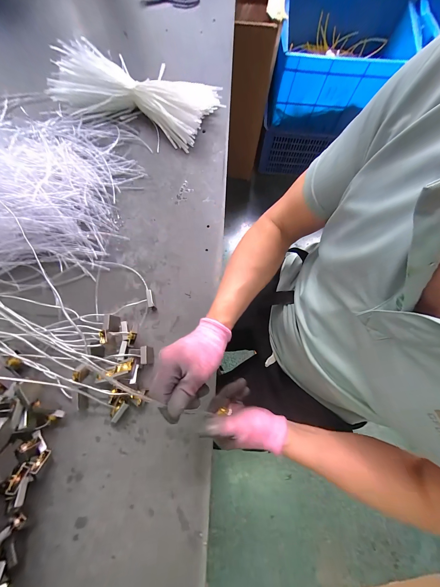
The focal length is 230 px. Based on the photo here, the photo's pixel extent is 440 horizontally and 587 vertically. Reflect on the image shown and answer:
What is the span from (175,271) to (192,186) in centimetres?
22.2

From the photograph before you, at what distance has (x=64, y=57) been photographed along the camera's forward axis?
0.559 m

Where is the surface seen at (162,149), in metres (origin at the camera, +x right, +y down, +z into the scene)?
(-0.149, -0.374, 0.587)

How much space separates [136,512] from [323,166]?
59.5cm

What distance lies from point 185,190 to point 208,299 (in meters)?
0.285

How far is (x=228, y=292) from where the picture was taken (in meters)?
0.327

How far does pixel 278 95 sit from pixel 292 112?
9.9 cm

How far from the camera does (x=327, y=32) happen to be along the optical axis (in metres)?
1.055

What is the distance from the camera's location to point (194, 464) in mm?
407

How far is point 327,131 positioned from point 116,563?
167.3 cm

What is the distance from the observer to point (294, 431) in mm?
325

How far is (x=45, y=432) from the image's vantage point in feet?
1.363

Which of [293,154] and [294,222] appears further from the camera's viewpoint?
[293,154]

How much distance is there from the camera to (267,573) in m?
0.937

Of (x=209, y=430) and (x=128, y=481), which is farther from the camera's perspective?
(x=128, y=481)

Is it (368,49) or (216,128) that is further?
(368,49)

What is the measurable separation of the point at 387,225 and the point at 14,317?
611mm

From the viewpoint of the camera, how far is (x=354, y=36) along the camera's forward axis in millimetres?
1069

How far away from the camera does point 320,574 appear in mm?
927

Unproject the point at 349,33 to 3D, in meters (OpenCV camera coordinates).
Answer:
(0.614, -1.229, 1.066)

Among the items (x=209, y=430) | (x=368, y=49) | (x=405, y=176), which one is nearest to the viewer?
(x=405, y=176)

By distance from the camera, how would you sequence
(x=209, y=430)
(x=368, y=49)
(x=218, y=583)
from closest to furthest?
1. (x=209, y=430)
2. (x=218, y=583)
3. (x=368, y=49)

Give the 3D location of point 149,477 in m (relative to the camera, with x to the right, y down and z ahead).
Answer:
(-0.124, 0.325, 0.399)
